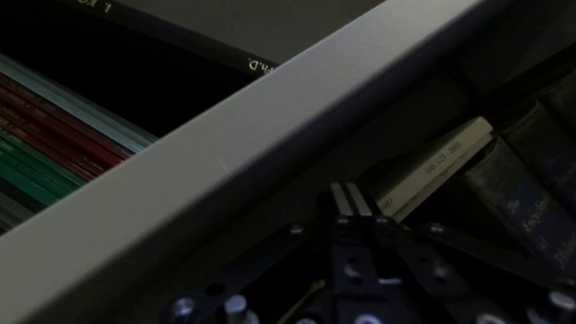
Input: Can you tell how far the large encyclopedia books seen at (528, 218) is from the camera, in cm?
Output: The camera is 20.8 cm from the large encyclopedia books seen at (528, 218).
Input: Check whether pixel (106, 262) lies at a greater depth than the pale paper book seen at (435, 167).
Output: nope
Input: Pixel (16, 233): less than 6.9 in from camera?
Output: yep
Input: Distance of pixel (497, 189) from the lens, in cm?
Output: Around 20.7 cm.
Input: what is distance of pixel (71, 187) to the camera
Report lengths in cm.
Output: About 21.6 cm from the camera.
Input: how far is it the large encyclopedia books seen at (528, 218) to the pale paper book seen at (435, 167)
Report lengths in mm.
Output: approx 81 mm
